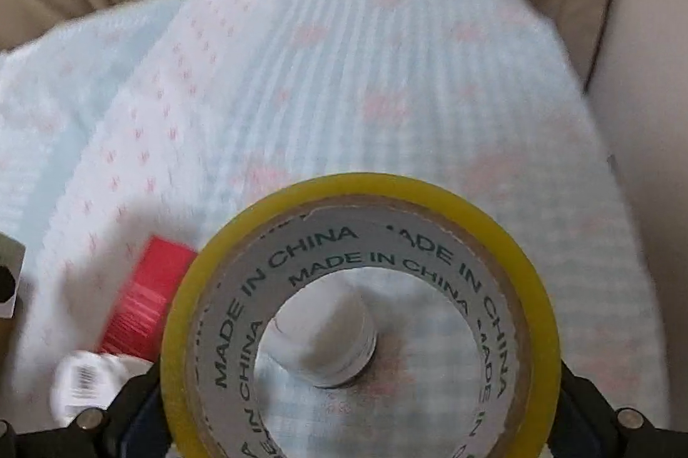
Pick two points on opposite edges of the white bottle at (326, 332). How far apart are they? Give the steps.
True size ≈ 4.9 cm
Edge pixels: (288, 371), (361, 298)
Apparent size = sqrt((361 - 288)^2 + (371 - 298)^2) = 103 px
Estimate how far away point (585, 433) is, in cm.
6.5
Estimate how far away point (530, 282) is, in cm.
8.5
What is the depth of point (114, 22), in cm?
50.9
